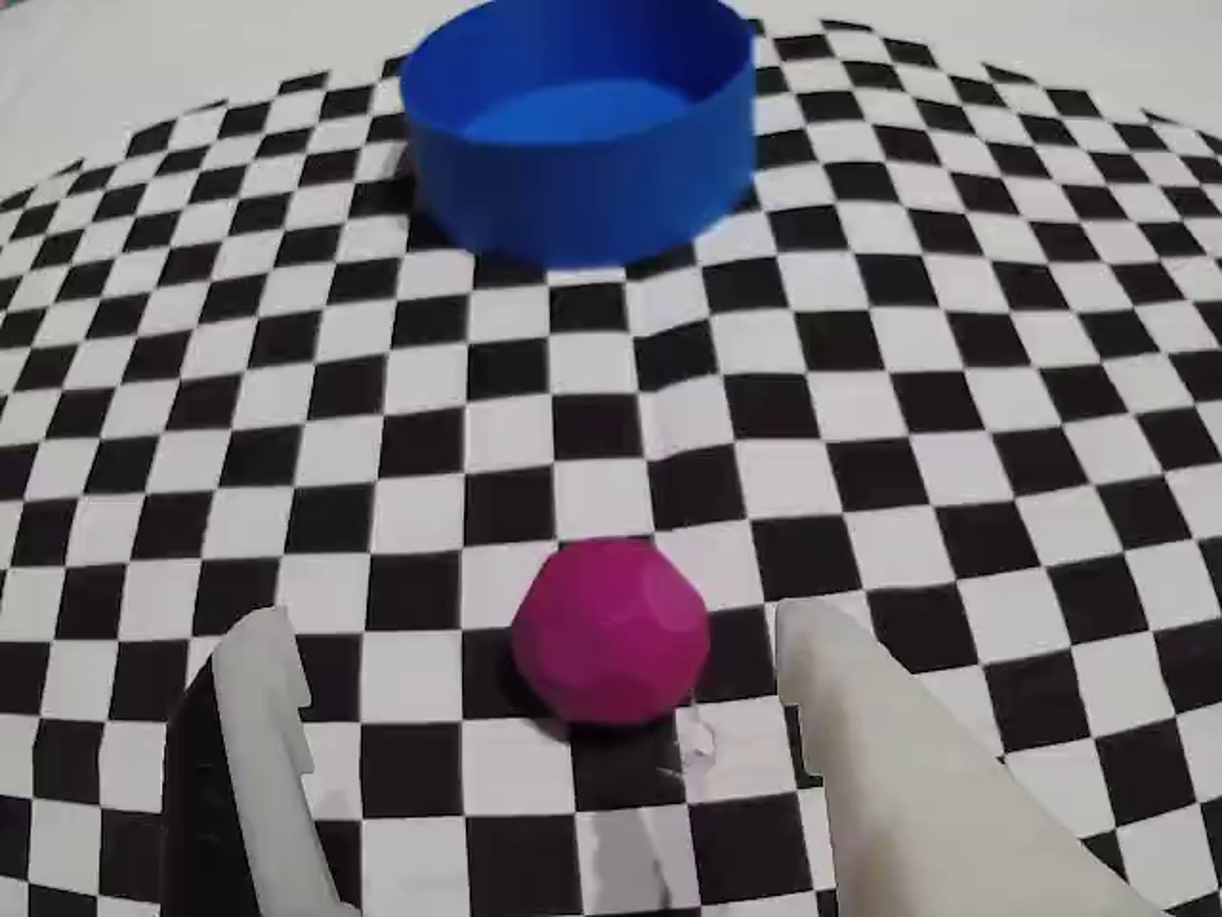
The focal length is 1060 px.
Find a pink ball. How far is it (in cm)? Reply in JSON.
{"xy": [608, 625], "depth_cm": 16.6}
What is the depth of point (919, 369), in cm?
24.7
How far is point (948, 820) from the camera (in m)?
0.073
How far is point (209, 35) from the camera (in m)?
0.378
